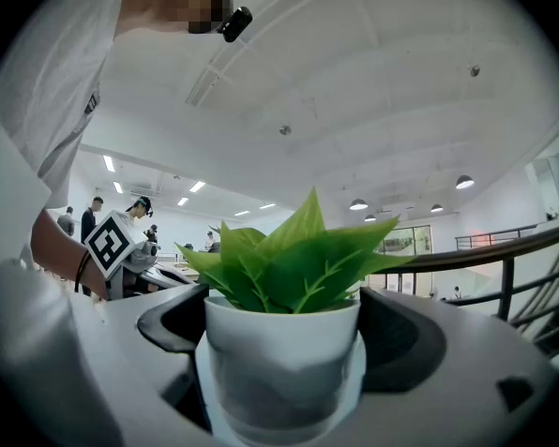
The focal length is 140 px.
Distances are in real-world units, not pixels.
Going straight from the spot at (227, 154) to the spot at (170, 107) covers 131 centimetres.
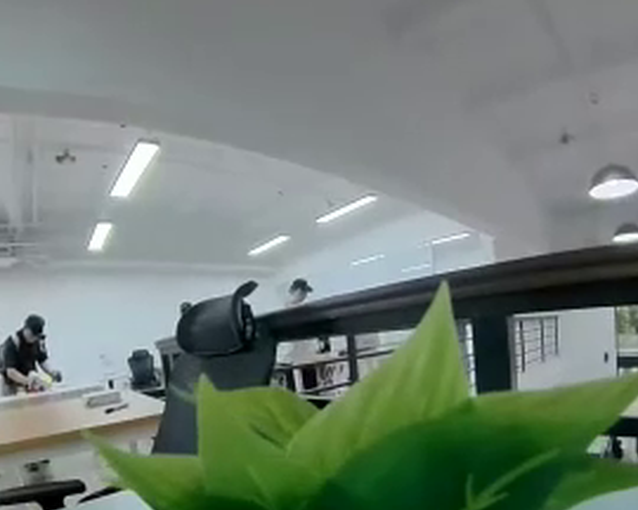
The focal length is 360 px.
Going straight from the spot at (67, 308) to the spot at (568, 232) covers 903 centimetres.
